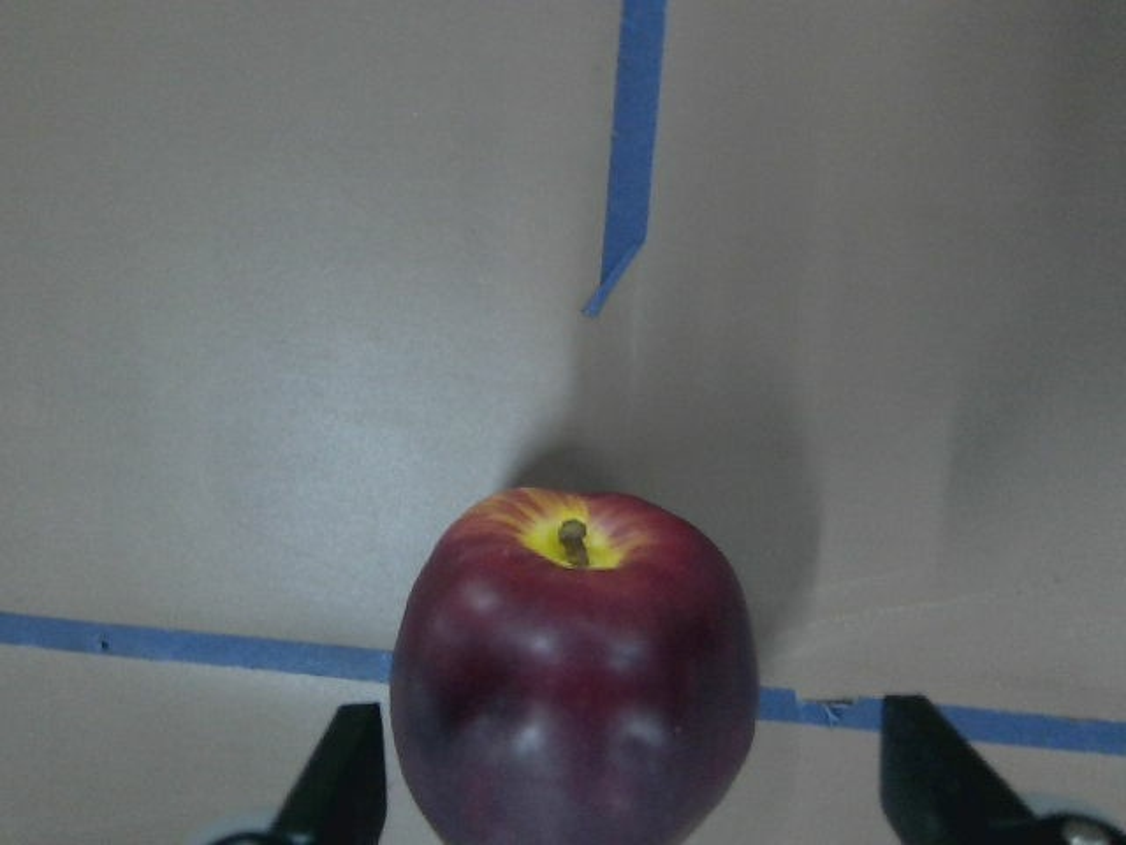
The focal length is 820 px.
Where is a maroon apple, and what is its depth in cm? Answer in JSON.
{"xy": [576, 673], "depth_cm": 14.7}
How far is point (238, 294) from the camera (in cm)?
20.3
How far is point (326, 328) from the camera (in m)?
0.203
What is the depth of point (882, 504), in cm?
20.1
